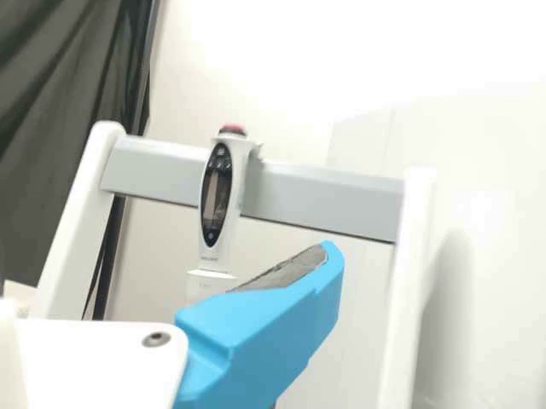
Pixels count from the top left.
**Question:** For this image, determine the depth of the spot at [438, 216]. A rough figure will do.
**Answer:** approx. 32 centimetres

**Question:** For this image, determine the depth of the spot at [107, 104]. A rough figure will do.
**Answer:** approx. 122 centimetres

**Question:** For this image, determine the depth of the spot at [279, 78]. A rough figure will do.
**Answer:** approx. 117 centimetres

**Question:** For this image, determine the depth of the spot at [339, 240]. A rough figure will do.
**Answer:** approx. 47 centimetres

